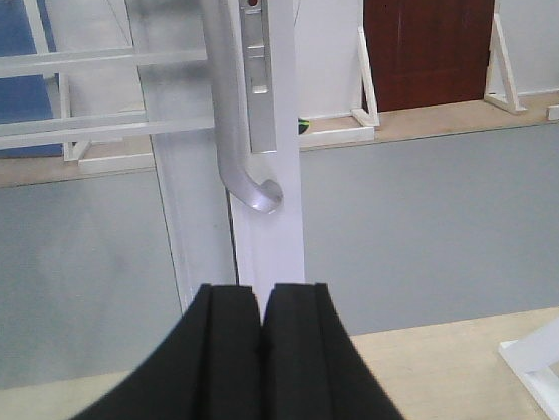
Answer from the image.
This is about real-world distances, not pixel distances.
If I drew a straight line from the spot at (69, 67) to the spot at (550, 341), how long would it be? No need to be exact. ~43 in
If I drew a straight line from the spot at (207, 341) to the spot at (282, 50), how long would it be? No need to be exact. ~16 in
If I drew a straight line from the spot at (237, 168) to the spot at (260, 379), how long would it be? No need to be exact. ~14 in
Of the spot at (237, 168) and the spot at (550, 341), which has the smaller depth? The spot at (237, 168), I think.
